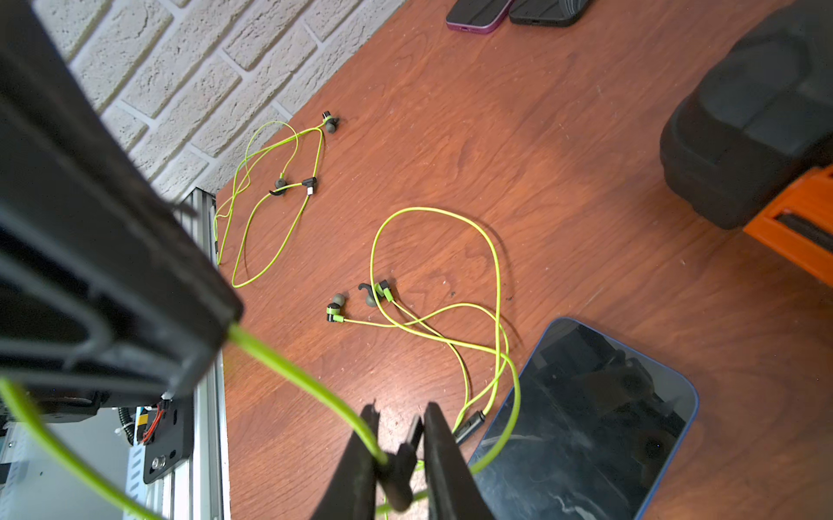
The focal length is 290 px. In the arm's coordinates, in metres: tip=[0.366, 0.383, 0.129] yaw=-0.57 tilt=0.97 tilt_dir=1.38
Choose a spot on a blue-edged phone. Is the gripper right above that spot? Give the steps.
Blue-edged phone: pixel (608, 407)
Where the gripper would land: (486, 407)
Error right in the picture: about 0.064 m
Error up in the picture: about 0.003 m
Picture right, in the arm's axes = (cos(yaw), sin(yaw)) = (cos(-0.57), sin(-0.57)) = (0.842, -0.540)
Picture up, in the arm's axes = (-sin(yaw), cos(yaw)) = (0.540, 0.842)
Move = error right * picture right + error up * picture up = 0.064 * (0.842, -0.540) + 0.003 * (0.540, 0.842) = (0.056, -0.032) m
Goal = tip + move = (0.366, 0.383) + (0.056, -0.032) = (0.422, 0.351) m
Distance to move = sqrt(0.056^2 + (-0.032)^2) = 0.064 m
Lined up (within 0.02 m)? 0.064 >= 0.02, so no
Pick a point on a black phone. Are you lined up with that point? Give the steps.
Black phone: pixel (548, 17)
Where the gripper would land: (486, 407)
Error right in the picture: about 0.087 m
Error up in the picture: about 0.287 m
Picture right, in the arm's axes = (cos(yaw), sin(yaw)) = (cos(-0.57), sin(-0.57)) = (0.842, -0.540)
Picture up, in the arm's axes = (-sin(yaw), cos(yaw)) = (0.540, 0.842)
Move = error right * picture right + error up * picture up = 0.087 * (0.842, -0.540) + 0.287 * (0.540, 0.842) = (0.228, 0.195) m
Goal = tip + move = (0.366, 0.383) + (0.228, 0.195) = (0.594, 0.578) m
Distance to move = sqrt(0.228^2 + 0.195^2) = 0.300 m
Lined up (within 0.02 m)? 0.300 >= 0.02, so no
